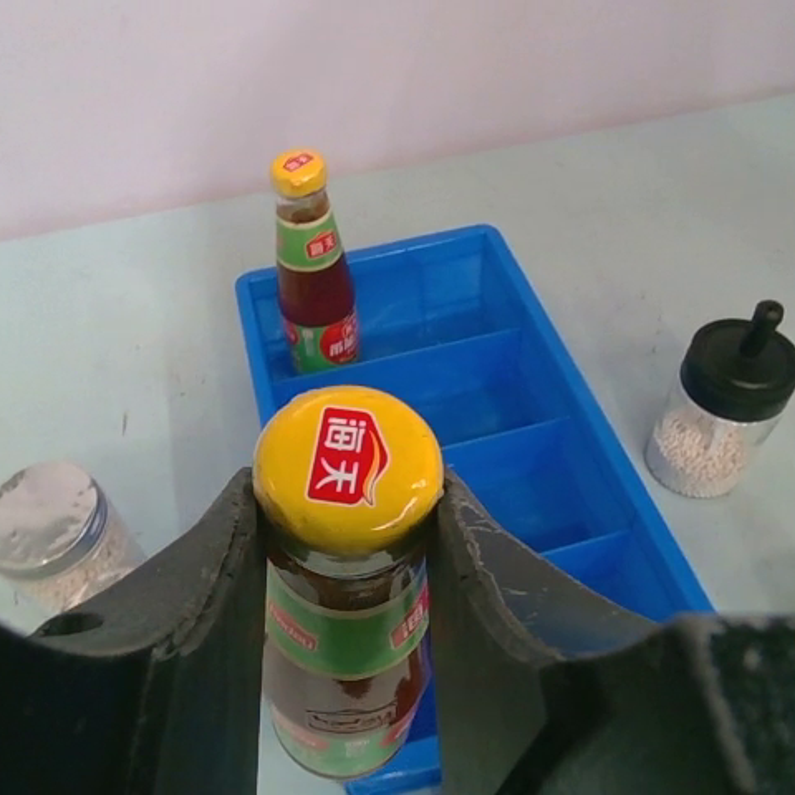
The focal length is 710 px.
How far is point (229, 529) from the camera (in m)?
0.11
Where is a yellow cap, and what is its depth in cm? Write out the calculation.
Pixel: (348, 462)
Opposite edges: (285, 529), (408, 406)
Span in pixels = √((408 - 285)² + (529 - 406)²) = 174 px
True span ≈ 3.1 cm
Distance from the camera = focal length × true span / span in pixels = 710 × 3.1 / 174 = 12.6 cm
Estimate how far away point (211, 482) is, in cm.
50.9
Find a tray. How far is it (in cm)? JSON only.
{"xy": [466, 355], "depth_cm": 50.2}
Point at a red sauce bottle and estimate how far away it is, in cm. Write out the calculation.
Pixel: (313, 274)
Opposite edges: (278, 266), (343, 253)
Span in pixels = √((343 - 278)² + (266 - 253)²) = 66 px
True span ≈ 4.2 cm
Distance from the camera = focal length × true span / span in pixels = 710 × 4.2 / 66 = 45.2 cm
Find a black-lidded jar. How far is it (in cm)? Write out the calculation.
Pixel: (744, 365)
Opposite edges: (679, 373), (777, 422)
Span in pixels = √((777 - 679)² + (422 - 373)²) = 110 px
True span ≈ 6.0 cm
Distance from the camera = focal length × true span / span in pixels = 710 × 6.0 / 110 = 38.7 cm
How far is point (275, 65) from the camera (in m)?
0.64
